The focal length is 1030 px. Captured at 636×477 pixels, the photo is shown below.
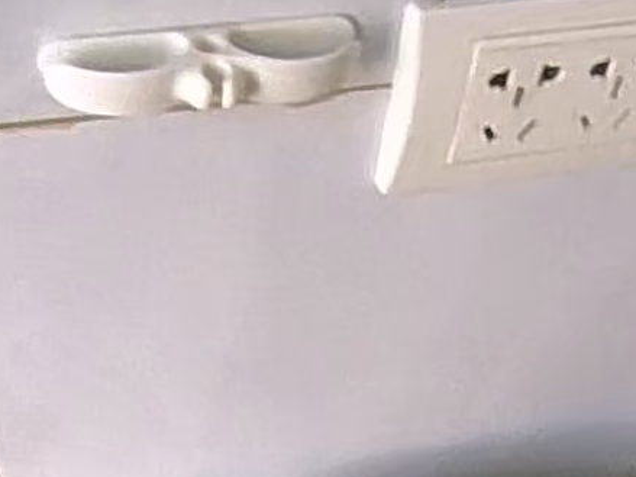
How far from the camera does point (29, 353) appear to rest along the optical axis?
374 millimetres

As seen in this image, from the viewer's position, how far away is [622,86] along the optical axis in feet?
1.162

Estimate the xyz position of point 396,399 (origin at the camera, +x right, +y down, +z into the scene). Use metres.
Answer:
(0.035, 0.073, 0.470)

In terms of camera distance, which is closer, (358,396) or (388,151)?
(388,151)

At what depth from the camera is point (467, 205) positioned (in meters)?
0.386

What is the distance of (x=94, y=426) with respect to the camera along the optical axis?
1.351 feet

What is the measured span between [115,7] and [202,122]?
4.9cm

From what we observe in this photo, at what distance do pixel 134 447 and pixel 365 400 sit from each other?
105mm

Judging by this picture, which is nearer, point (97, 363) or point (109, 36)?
point (109, 36)

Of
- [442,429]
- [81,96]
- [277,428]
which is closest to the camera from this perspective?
[81,96]

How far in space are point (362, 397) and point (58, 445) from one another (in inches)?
5.31

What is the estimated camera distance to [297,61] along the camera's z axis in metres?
0.299

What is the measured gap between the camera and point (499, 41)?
1.077ft

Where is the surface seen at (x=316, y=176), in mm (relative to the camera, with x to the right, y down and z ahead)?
(-1, -21, 352)

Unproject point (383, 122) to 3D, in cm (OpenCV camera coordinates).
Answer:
(2.1, -3.8, 34.3)

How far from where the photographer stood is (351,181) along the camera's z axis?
0.358m

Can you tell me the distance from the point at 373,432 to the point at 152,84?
0.807 feet

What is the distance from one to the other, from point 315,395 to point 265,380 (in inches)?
1.20

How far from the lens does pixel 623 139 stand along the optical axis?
378 mm

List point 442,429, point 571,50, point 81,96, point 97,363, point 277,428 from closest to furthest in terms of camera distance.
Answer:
point 81,96
point 571,50
point 97,363
point 277,428
point 442,429

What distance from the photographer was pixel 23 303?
14.00 inches
